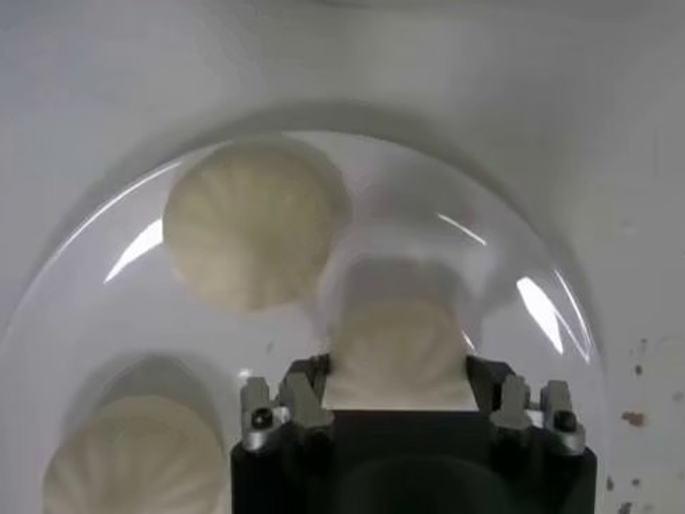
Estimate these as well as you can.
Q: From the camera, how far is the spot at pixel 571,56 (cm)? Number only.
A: 25.5
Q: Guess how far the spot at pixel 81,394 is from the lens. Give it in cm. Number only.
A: 23.6
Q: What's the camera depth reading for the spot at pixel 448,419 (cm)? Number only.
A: 15.5
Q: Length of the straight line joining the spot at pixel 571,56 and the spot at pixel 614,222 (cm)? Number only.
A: 10.0
